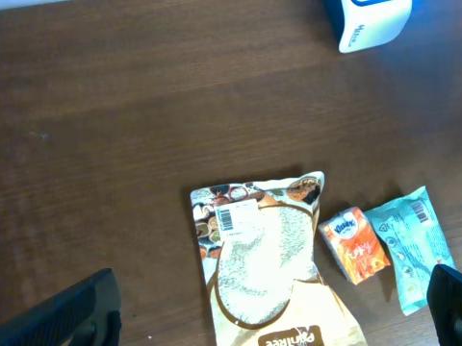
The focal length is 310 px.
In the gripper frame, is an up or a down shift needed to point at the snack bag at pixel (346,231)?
down
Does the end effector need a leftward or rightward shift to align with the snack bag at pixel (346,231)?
right
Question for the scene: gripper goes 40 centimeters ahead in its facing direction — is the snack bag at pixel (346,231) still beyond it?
no
